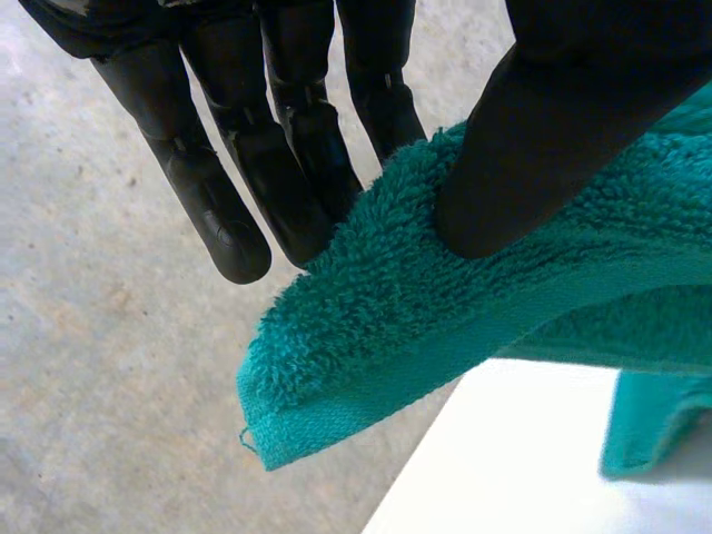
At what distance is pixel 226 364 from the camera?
53.1 centimetres

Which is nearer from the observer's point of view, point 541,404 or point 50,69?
point 541,404

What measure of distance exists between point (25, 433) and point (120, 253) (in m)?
0.221

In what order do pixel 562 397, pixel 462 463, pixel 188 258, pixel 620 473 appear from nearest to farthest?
pixel 620 473, pixel 562 397, pixel 462 463, pixel 188 258

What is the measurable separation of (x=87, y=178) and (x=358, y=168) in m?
0.337

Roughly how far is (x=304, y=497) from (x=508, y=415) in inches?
10.70

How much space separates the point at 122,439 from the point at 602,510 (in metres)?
0.482

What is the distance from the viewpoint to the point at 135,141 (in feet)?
1.762

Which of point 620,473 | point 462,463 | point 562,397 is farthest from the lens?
point 462,463

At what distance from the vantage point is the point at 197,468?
51.1cm

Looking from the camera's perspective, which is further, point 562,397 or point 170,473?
point 170,473

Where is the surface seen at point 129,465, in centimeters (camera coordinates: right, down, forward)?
(-26.1, 22.4, 49.6)

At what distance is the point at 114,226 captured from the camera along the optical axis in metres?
0.521

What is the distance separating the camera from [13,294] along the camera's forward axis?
49.0 centimetres

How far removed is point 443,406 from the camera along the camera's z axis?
22.86 inches

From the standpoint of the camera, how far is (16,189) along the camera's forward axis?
0.501 metres

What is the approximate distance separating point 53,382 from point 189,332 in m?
0.154

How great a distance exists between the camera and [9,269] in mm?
491

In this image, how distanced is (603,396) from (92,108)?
0.628 metres

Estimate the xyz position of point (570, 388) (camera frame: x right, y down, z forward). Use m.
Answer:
(0.191, 0.106, 0.389)

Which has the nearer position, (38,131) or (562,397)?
(562,397)

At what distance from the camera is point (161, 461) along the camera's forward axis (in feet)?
1.653

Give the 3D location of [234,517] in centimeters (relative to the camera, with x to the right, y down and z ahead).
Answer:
(-14.6, 29.3, 51.4)
